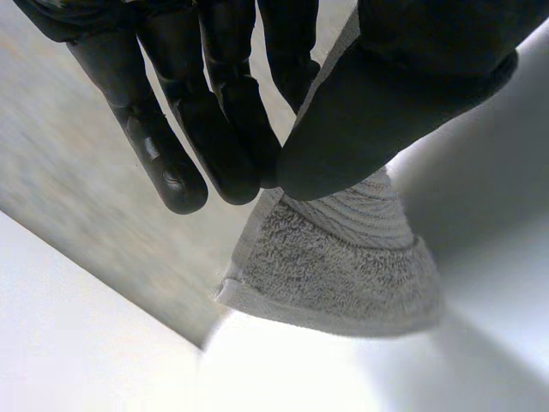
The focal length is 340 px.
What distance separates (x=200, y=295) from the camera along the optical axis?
0.645 m

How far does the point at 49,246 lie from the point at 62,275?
6.4 centimetres

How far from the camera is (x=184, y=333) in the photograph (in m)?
0.653

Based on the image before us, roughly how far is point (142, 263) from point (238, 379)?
10.69 inches

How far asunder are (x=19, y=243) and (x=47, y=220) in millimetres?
54

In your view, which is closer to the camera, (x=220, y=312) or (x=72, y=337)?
(x=72, y=337)

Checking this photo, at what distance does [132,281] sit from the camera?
0.616 m

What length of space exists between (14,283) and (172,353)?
268mm

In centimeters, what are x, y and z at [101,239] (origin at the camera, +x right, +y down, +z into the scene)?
(-30.5, 5.4, 58.8)

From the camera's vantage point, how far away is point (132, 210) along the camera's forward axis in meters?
0.587

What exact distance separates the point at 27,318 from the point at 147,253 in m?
0.204

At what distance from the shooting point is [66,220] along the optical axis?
567 millimetres

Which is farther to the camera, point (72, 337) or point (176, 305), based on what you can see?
point (176, 305)

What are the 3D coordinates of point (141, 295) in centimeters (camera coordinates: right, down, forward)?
(-25.0, 16.2, 62.5)

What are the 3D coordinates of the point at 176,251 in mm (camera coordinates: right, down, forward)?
(-182, 78, 619)

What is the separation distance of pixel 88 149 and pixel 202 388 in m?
0.438

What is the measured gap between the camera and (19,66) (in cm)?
49.0

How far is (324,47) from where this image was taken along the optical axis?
0.575 metres

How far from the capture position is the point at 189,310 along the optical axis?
0.646 meters

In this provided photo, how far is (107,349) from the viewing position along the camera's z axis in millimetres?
495
